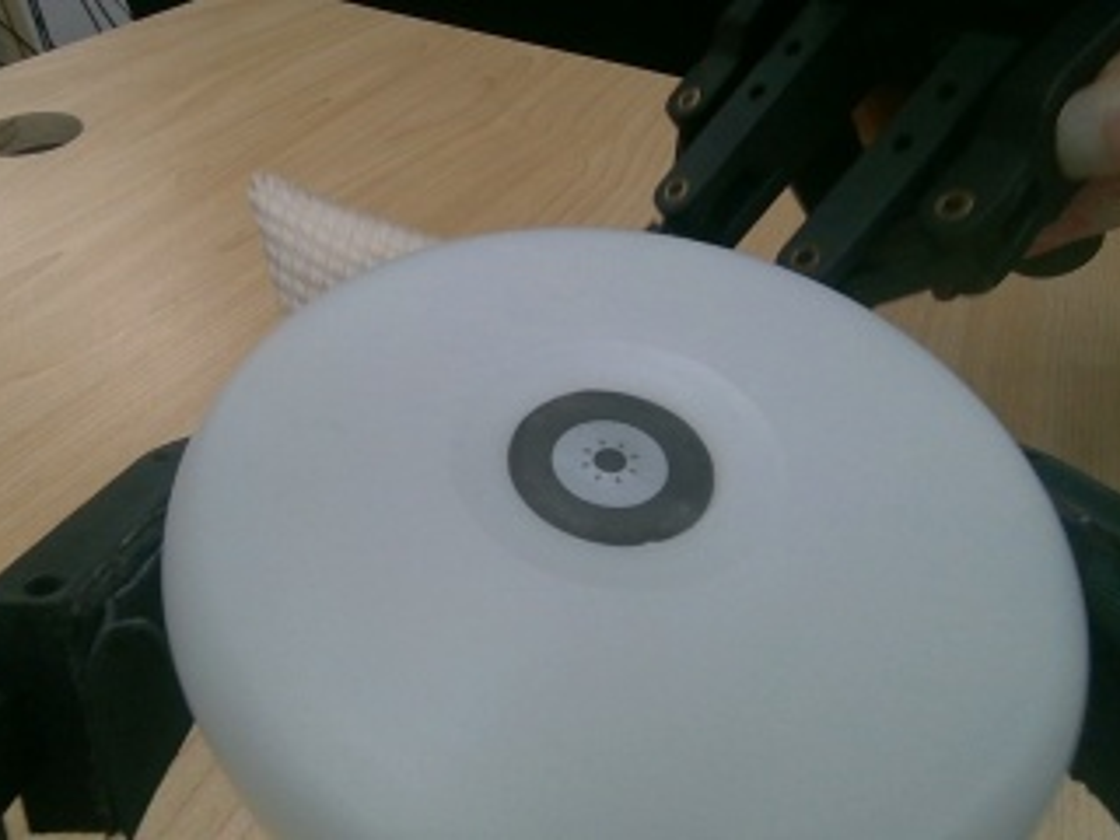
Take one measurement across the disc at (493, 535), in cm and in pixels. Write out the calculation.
Physical span ~ 7.4 cm
Edge pixels: (169, 535), (1058, 535)
Span in the image = 1058 - 169 = 889 px
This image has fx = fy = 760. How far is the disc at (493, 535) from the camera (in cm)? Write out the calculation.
Distance from the camera = focal length * physical span / span in the image = 760 * 7.4 / 889 = 6.3 cm
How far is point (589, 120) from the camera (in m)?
0.402
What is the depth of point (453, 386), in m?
0.074
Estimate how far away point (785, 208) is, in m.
0.342
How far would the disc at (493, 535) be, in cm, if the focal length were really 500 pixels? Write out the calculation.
Distance from the camera = focal length * physical span / span in the image = 500 * 7.4 / 889 = 4.2 cm
